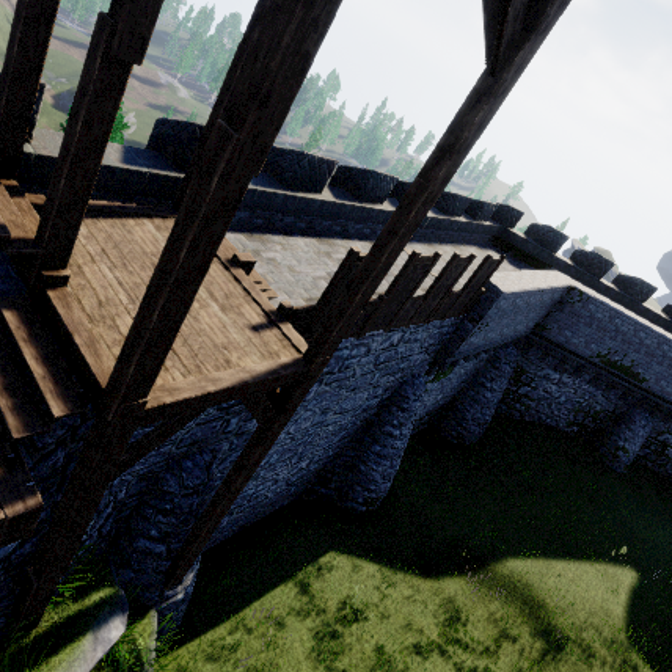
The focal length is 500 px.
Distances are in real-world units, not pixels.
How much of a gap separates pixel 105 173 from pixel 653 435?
92.4ft

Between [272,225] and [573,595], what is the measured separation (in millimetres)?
15512

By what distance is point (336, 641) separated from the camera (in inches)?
526

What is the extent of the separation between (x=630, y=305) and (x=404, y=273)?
2127 cm

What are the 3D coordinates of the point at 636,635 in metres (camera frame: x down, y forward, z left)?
(9.34, 16.86, -9.49)

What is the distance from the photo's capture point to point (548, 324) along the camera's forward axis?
21863 millimetres

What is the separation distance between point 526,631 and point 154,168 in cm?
1637

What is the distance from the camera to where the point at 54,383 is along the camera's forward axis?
5.15 meters

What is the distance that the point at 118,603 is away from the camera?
849 cm

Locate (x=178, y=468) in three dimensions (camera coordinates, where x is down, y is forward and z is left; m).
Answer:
(2.34, 9.28, 2.85)

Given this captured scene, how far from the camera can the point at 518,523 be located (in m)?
19.9

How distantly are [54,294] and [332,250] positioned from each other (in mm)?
8197

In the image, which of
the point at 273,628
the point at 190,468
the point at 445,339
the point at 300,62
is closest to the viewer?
the point at 300,62

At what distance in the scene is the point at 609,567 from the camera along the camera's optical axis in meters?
19.4

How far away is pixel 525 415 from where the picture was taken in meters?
25.4

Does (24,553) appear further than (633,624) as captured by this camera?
No

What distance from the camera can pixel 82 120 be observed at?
15.4 feet

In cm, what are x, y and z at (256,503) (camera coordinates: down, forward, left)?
(461, 1455, 223)

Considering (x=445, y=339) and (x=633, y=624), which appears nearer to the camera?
(x=445, y=339)

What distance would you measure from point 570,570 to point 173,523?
15.0 metres

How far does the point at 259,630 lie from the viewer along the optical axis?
12.7m

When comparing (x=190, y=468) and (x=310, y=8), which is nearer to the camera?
(x=310, y=8)

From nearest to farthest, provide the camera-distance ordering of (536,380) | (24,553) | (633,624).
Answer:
(24,553), (633,624), (536,380)
